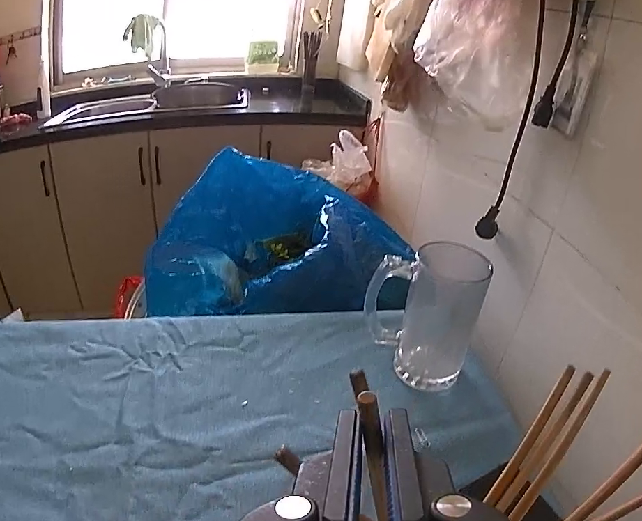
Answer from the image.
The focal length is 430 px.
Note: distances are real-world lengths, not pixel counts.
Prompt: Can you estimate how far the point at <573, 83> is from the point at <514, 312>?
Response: 13.8 in

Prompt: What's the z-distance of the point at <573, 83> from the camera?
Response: 17.2 in

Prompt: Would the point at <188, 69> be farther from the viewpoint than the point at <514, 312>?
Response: Yes

